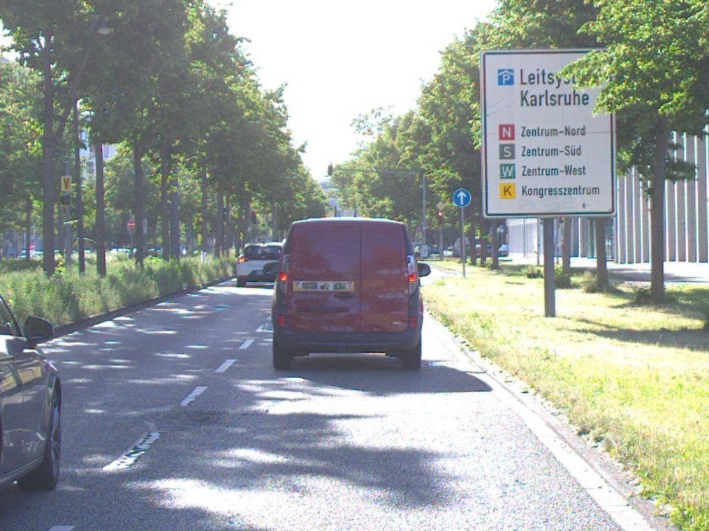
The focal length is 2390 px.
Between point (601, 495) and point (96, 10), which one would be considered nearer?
point (601, 495)

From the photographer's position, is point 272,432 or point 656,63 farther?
point 656,63

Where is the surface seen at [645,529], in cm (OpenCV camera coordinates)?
(150, 135, 1233)

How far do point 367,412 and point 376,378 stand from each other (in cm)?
500

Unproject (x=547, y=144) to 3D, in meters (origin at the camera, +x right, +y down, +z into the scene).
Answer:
(3.47, -2.15, 42.87)

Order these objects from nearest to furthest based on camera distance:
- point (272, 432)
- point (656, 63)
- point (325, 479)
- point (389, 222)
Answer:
point (325, 479) → point (272, 432) → point (389, 222) → point (656, 63)

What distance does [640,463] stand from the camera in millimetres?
15154

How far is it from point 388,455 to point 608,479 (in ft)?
6.84

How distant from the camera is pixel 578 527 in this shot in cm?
1237

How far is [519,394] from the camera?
2270 centimetres

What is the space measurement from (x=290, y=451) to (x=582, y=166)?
2677 centimetres

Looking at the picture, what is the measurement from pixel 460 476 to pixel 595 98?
2848cm

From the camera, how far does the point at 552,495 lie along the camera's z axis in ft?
46.1

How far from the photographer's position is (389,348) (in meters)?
27.7

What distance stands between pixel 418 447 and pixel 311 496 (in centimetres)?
319

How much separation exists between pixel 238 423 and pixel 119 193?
3912 cm

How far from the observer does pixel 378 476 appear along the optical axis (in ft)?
49.3

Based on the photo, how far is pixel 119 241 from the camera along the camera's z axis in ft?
189

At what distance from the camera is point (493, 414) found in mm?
19901

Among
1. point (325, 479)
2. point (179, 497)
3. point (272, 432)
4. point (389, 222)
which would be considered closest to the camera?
point (179, 497)

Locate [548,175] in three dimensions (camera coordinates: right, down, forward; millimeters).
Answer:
(3473, -1604, 42866)

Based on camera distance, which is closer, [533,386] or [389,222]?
[533,386]

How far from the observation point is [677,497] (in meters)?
13.2
